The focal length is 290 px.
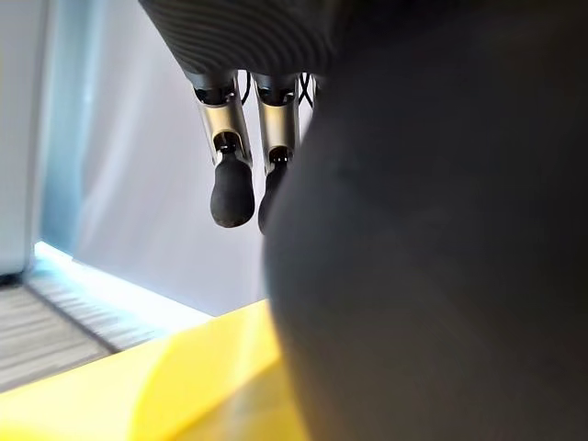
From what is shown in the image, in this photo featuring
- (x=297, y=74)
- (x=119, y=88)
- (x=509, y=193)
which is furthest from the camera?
(x=119, y=88)

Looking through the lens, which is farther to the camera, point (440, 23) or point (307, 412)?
point (307, 412)

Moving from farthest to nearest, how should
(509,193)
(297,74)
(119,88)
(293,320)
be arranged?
(119,88) → (297,74) → (293,320) → (509,193)

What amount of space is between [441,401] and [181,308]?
1.195 meters

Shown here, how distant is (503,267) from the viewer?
5.6 cm

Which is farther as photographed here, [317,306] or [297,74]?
[297,74]

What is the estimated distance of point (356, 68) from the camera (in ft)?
0.229

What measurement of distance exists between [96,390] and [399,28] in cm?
13.1

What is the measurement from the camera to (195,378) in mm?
103

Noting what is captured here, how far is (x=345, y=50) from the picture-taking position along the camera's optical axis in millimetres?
71

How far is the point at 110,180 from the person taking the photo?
1.231 m

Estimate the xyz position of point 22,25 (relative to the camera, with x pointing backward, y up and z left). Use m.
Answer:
(-1.042, 0.790, 1.035)

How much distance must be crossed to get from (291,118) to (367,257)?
0.104m

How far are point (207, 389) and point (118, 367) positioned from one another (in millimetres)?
33

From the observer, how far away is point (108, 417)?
0.081 metres

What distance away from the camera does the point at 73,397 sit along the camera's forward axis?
86 millimetres

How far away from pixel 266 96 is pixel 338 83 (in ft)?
0.209

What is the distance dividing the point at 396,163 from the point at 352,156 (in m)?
0.010

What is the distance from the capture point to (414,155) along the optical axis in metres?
0.063

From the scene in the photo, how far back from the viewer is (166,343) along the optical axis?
115 millimetres

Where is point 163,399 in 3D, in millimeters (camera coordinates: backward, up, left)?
(-93, -52, 44)

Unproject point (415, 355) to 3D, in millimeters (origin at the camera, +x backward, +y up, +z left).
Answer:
(-63, -26, -25)

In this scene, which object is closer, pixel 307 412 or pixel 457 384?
pixel 457 384
